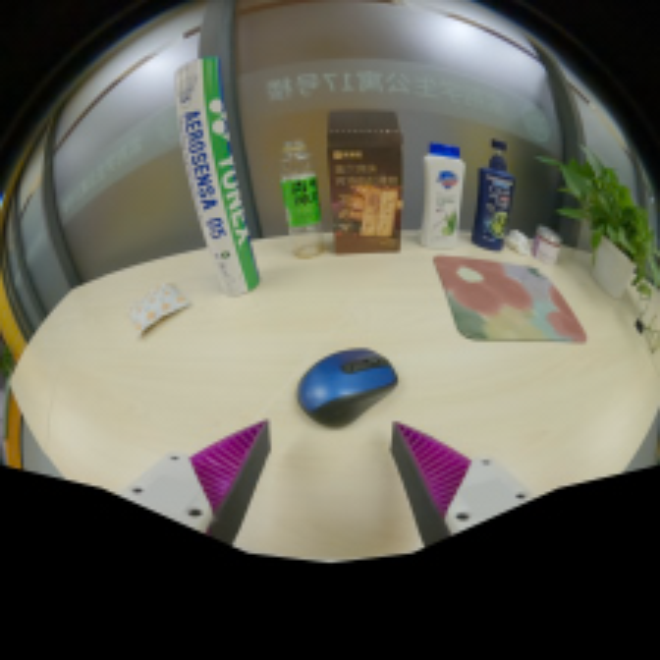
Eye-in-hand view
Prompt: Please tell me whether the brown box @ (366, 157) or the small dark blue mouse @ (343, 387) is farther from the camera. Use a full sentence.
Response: Of the brown box @ (366, 157) and the small dark blue mouse @ (343, 387), the one sitting further away is the brown box.

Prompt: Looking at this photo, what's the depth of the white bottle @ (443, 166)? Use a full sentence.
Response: The range from the camera to the white bottle @ (443, 166) is 335 millimeters.

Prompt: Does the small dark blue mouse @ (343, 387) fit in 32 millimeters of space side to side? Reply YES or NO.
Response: NO

